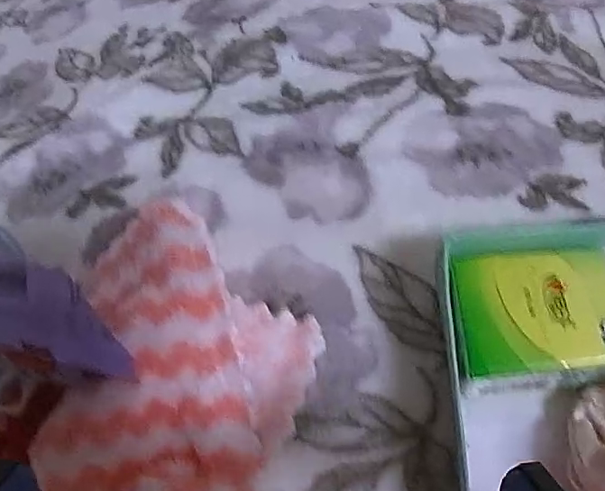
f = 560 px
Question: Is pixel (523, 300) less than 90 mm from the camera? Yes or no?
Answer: No

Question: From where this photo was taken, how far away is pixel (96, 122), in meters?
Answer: Close to 0.277 m.

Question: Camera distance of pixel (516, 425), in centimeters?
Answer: 18.0 cm.

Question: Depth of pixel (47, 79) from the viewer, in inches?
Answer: I'd estimate 13.0 in.

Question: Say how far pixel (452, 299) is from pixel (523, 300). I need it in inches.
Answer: They're about 1.0 in apart.

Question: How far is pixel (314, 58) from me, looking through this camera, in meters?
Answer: Its depth is about 0.294 m.

